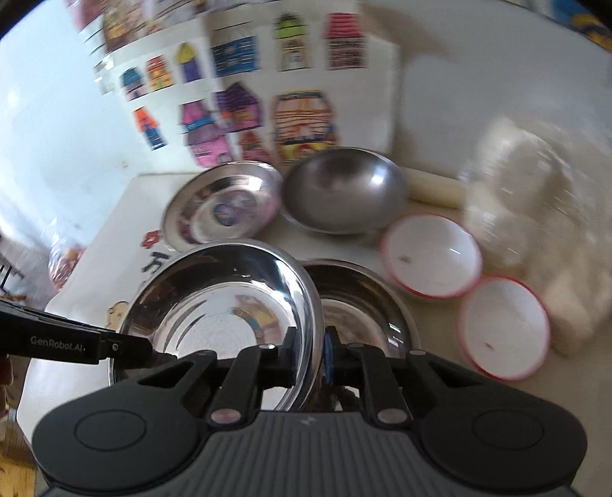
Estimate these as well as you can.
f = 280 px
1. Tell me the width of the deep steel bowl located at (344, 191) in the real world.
About 12.5 centimeters across.
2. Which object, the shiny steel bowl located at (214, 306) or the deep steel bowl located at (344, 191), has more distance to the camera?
Probably the deep steel bowl.
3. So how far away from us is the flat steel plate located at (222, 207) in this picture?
The depth is 34.7 centimeters.
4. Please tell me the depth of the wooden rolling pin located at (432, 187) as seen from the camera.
Close to 28.3 centimeters.
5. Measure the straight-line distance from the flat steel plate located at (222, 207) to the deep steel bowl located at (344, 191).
Just about 16.1 centimeters.
